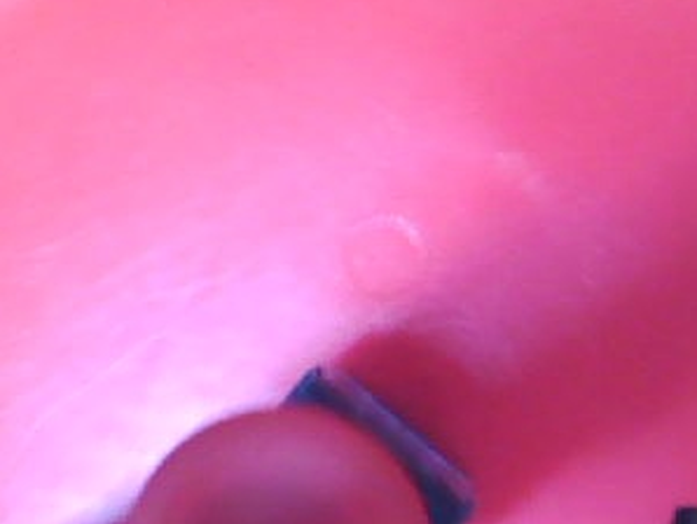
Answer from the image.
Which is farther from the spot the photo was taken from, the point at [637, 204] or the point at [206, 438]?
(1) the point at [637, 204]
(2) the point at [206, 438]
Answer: (1)
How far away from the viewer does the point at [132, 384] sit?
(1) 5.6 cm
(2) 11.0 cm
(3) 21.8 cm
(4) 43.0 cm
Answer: (3)
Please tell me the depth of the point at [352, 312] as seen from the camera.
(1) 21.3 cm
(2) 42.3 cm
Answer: (1)
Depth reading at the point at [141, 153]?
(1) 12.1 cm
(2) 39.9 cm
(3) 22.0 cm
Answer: (3)
